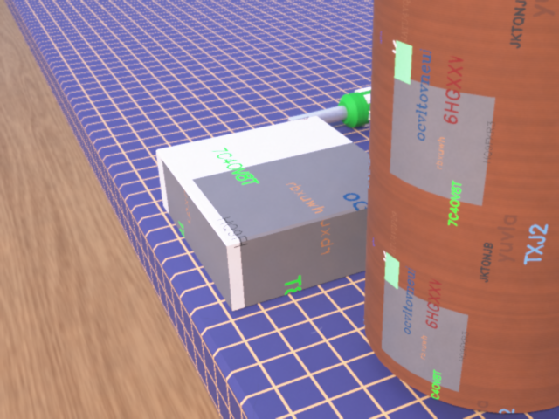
From the camera, how far is the box at pixel <270, 207>? I need it in metres.

0.24

How far is the surface at <477, 364> from me, looking through this camera? I need it in metres.

0.18

Looking from the camera, how much further away is the surface at <238, 406> than the surface at <502, 52>? I need it in metres.

0.07

Which one is farther, camera-wise: the surface at <402, 29> or the surface at <0, 5>?

surface at <0, 5>

